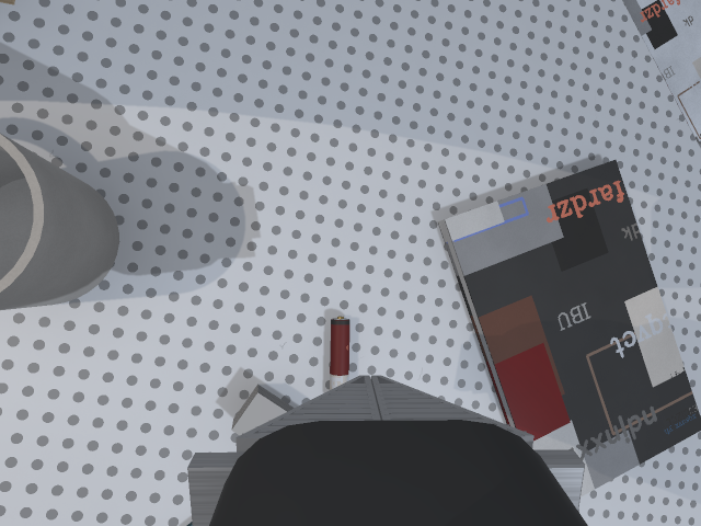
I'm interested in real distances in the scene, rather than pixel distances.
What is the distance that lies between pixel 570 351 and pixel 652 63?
20.8 centimetres

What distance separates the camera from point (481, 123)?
0.27 meters

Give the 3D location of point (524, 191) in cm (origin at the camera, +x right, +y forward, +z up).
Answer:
(10.9, 26.9, 4.5)

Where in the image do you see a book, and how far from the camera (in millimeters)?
(574,322), 261 millimeters

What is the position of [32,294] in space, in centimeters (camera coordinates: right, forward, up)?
(-11.8, 16.0, -1.2)

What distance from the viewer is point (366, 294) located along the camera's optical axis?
245 millimetres

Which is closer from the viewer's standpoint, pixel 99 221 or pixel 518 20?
pixel 99 221

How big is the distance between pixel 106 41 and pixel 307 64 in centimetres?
10.4

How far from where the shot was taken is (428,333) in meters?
0.25

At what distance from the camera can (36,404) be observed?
20.7 centimetres

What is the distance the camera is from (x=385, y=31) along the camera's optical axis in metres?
0.26

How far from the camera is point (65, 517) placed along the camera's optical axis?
208 millimetres

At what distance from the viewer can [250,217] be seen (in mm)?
233

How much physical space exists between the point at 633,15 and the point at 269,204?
28.0 centimetres

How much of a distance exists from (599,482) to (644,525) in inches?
2.22

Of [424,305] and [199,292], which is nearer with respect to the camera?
[199,292]

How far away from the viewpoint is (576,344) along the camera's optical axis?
0.854ft

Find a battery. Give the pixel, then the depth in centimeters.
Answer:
(340, 352), 22.9 centimeters

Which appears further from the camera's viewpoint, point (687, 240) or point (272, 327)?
point (687, 240)
